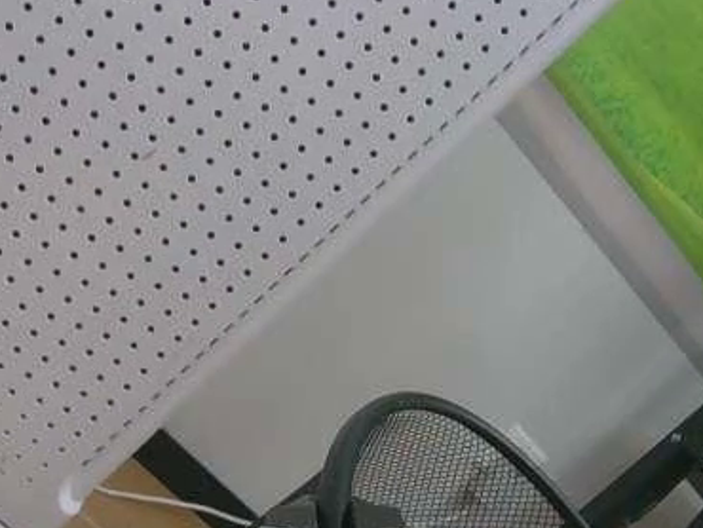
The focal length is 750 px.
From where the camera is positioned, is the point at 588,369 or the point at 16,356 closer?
the point at 16,356

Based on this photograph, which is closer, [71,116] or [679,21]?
[71,116]

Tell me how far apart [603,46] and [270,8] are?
0.71 meters

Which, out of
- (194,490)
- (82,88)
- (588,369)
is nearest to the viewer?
(82,88)

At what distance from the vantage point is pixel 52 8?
0.44 metres

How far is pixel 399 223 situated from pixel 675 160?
15.64 inches

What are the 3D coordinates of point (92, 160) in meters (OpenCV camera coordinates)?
(-0.160, -0.063, 0.459)

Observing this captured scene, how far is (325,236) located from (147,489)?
0.62 m

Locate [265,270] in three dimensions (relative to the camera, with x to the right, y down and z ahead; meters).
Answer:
(-0.057, 0.005, 0.493)

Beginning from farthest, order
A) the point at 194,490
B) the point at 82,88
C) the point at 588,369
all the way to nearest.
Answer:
the point at 588,369 → the point at 194,490 → the point at 82,88

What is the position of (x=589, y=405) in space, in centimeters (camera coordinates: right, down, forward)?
(35.7, 21.5, 113.6)

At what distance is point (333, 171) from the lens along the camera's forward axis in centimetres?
48.9

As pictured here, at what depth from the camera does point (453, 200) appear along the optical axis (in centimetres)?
104.9

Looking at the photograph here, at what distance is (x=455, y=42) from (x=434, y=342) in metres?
0.64

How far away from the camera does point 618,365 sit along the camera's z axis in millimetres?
1133

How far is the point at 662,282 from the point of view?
3.688ft

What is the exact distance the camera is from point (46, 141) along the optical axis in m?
0.45

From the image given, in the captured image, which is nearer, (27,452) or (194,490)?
(27,452)

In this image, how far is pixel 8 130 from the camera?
0.45m

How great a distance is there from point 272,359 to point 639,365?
0.55m

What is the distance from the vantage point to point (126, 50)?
0.45 meters

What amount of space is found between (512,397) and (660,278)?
27.4 centimetres

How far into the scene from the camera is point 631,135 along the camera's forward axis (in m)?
1.08
